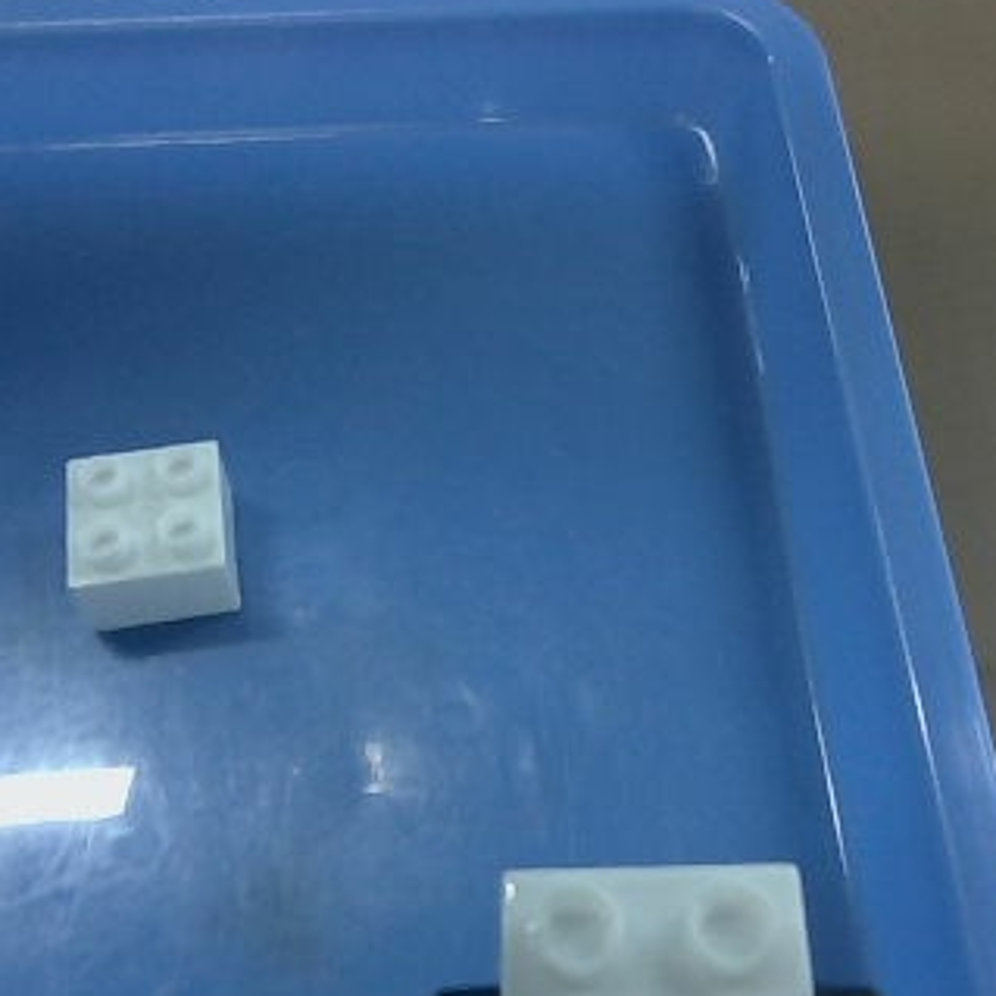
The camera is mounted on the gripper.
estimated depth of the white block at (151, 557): 30 centimeters.
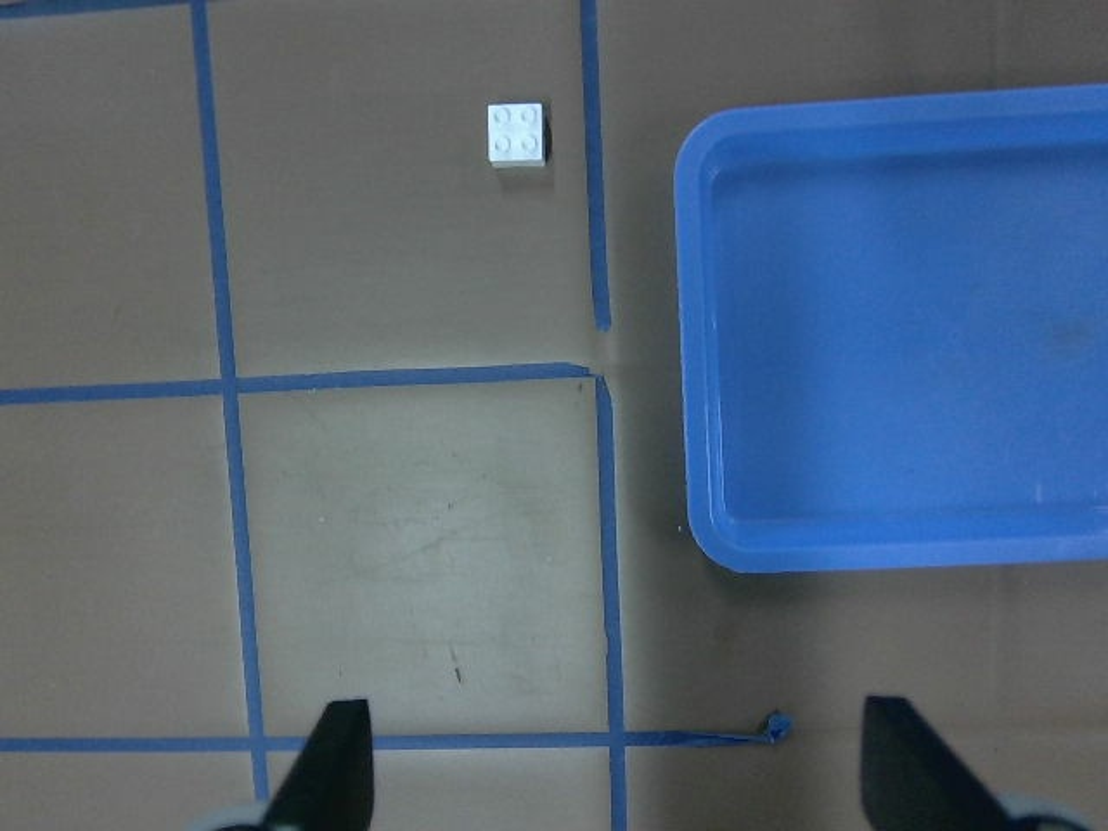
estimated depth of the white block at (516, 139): 48 centimeters.
